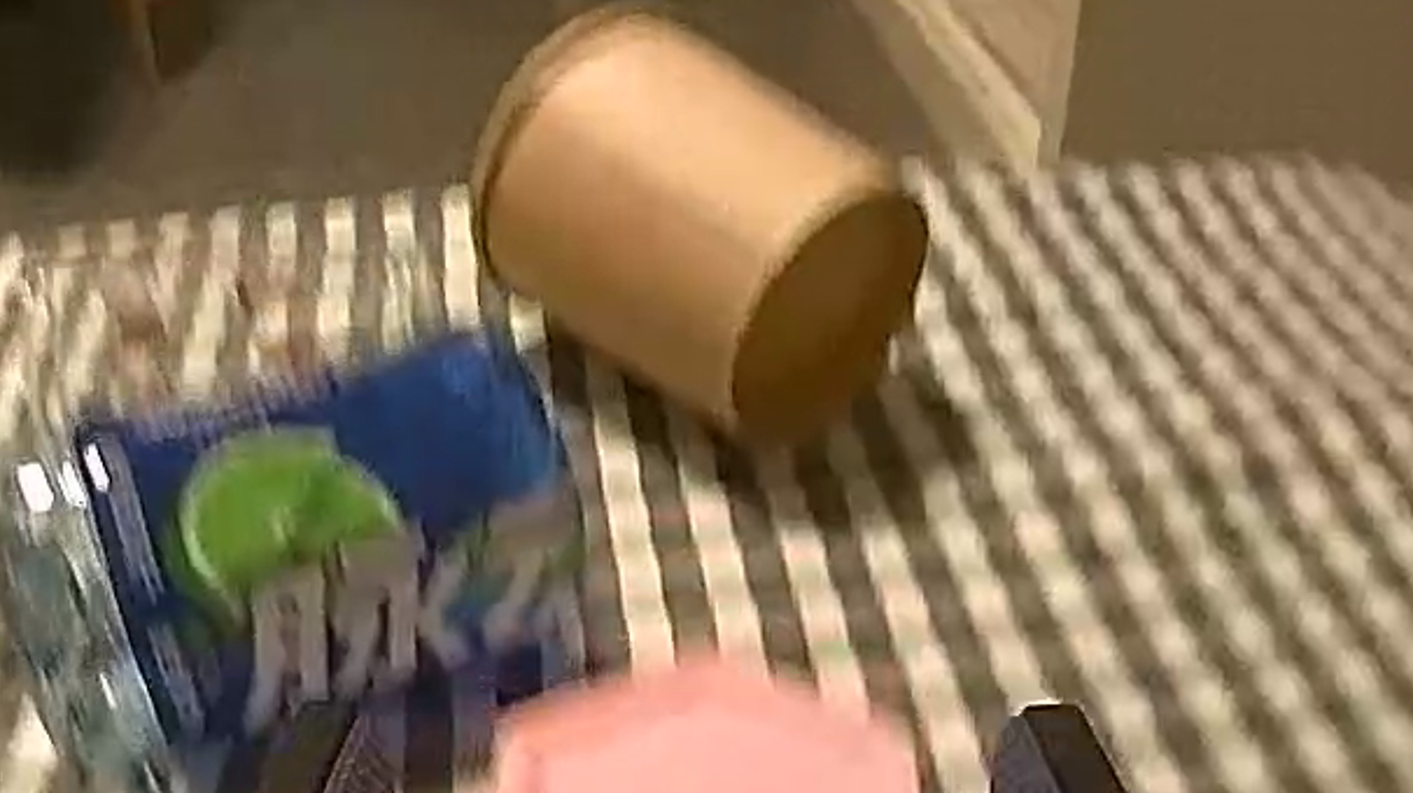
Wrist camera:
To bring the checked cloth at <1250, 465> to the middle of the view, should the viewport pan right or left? right
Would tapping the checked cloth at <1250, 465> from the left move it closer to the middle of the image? no
